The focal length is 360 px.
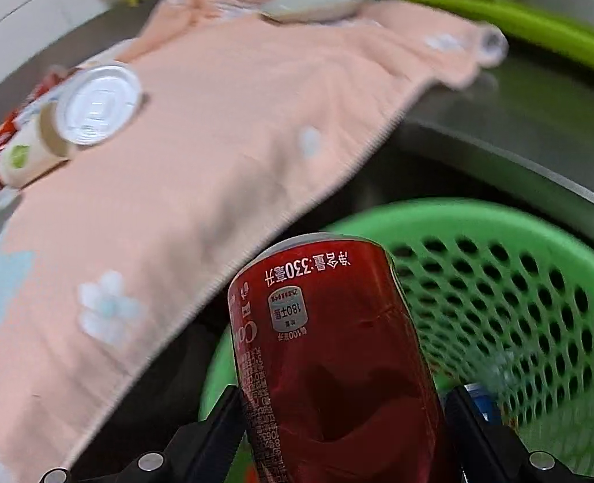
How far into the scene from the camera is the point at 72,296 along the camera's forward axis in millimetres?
180

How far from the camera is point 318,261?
106 millimetres

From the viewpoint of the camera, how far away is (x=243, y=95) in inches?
11.25

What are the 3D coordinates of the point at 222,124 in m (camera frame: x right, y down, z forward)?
(-0.058, -0.090, 0.258)

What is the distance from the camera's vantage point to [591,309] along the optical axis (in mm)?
170

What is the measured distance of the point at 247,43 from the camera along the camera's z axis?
15.73 inches

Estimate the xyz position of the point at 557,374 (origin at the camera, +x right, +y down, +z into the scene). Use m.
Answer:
(0.205, 0.098, 0.209)

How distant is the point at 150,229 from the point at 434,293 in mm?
210

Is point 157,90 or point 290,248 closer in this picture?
point 290,248

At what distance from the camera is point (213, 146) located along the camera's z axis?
23.9 cm

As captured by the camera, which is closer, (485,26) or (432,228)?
(432,228)

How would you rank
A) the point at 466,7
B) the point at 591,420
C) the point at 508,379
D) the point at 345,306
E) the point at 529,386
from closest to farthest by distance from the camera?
1. the point at 345,306
2. the point at 591,420
3. the point at 529,386
4. the point at 508,379
5. the point at 466,7

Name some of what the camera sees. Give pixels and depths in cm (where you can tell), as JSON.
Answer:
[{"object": "dented red soda can", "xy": [345, 428], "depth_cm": 8.0}, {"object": "green mesh waste basket", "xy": [546, 313]}]

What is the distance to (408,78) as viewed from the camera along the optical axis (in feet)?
0.81

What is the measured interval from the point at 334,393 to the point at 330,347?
1.3cm

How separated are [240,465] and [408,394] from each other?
0.11 meters

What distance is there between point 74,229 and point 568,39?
47.3 centimetres

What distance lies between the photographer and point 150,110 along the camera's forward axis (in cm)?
32.0
